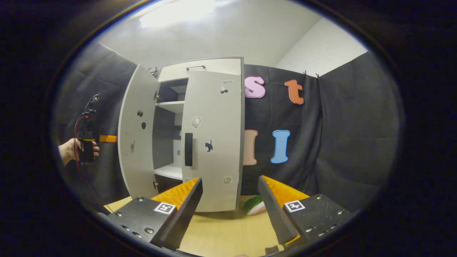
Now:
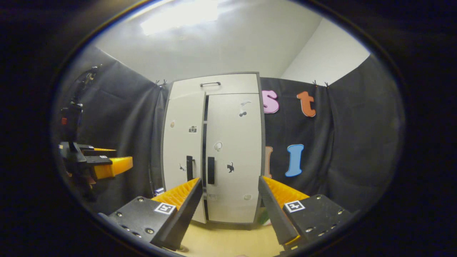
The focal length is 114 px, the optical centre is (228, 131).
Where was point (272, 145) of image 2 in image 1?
[257, 129]
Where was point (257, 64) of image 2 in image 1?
[248, 54]
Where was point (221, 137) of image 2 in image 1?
[201, 115]
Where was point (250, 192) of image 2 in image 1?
[229, 174]
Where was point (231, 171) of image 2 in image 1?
[210, 150]
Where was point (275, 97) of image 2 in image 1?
[262, 83]
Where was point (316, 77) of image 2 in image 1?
[308, 68]
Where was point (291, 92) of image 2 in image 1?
[279, 79]
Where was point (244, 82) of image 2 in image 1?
[228, 65]
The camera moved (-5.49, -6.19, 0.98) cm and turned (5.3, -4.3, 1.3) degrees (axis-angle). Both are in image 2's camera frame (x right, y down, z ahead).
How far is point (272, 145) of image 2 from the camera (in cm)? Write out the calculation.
In image 1: (257, 129)
Lens distortion: small
With the camera's turn undone = (257, 129) rotated by (-5.3, 4.3, -1.3) degrees = (266, 139)
Shift in x = 266 - 272 = -6 px, too small to triangulate
Estimated depth ≈ 85.5 cm
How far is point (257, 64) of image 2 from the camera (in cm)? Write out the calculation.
In image 1: (248, 54)
Lens distortion: too large to triangulate
Estimated depth ≈ 205.9 cm
